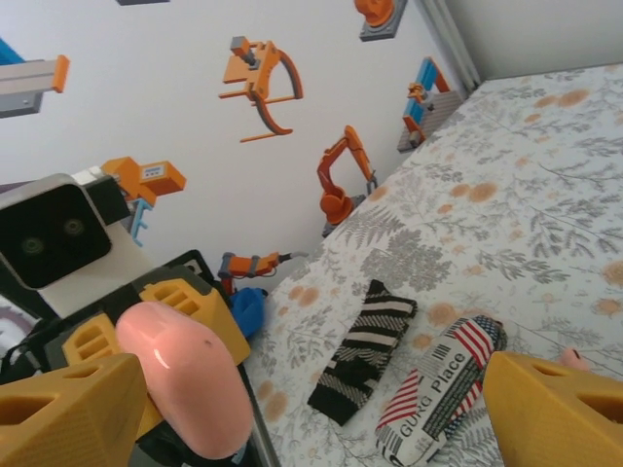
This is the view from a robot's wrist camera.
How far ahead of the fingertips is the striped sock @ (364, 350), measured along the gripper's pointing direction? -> I'd say 0.275 metres.
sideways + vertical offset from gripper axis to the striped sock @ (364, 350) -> Move 0.061 metres right and 0.253 metres down.
